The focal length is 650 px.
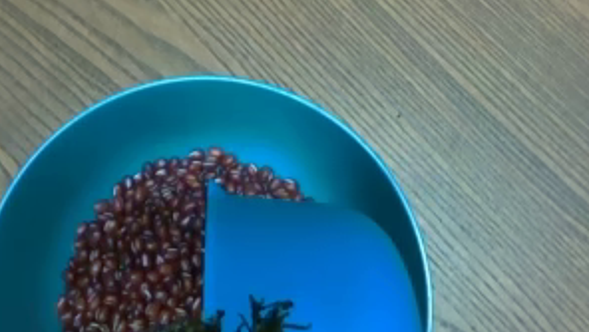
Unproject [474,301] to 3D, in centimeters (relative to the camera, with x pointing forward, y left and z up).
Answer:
(34.9, -9.2, -6.9)

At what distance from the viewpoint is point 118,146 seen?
279 millimetres

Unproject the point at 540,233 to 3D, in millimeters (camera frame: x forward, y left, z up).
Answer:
(357, -130, -35)

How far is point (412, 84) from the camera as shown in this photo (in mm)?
364

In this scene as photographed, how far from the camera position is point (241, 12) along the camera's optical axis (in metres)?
0.363

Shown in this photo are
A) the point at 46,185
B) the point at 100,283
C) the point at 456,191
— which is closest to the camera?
the point at 46,185

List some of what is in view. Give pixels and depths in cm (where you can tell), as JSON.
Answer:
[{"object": "scoop", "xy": [307, 257]}, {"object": "bowl", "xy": [16, 299], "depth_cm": 25.5}, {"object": "beans", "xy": [142, 257], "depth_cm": 28.7}]

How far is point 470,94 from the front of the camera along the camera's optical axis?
1.200 feet

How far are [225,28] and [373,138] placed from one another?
103 mm

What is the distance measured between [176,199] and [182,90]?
0.198 ft

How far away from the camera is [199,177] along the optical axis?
29.7 cm

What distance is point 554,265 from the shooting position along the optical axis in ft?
1.165

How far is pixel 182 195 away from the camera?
0.294 metres

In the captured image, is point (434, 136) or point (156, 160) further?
point (434, 136)

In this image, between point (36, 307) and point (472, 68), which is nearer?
point (36, 307)

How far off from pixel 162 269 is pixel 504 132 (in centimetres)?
20.1

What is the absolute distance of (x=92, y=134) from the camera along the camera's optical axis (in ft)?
0.846

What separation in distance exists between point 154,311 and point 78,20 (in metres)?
0.174
